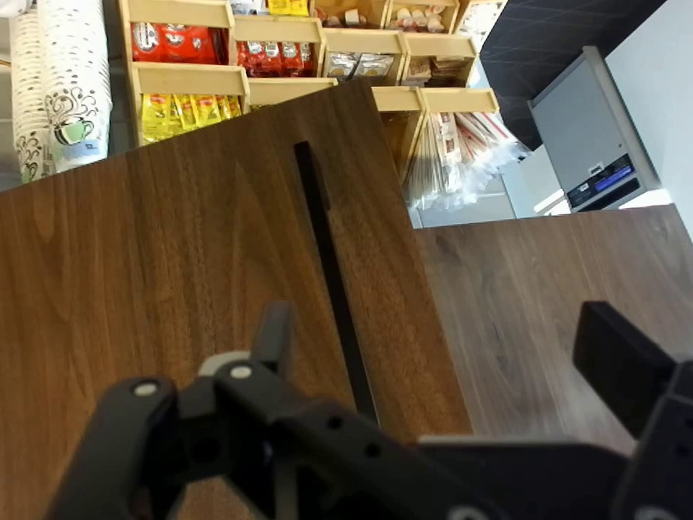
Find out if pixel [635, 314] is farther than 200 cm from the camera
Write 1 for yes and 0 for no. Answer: 0
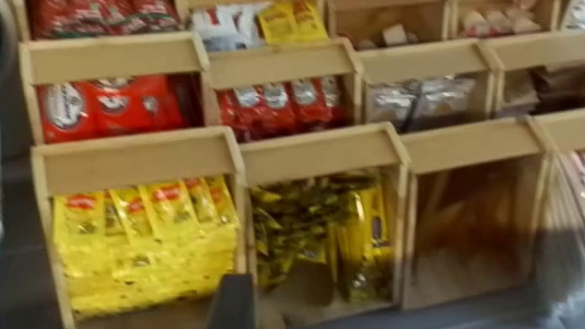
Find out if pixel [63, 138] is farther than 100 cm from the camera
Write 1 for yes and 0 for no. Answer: 0
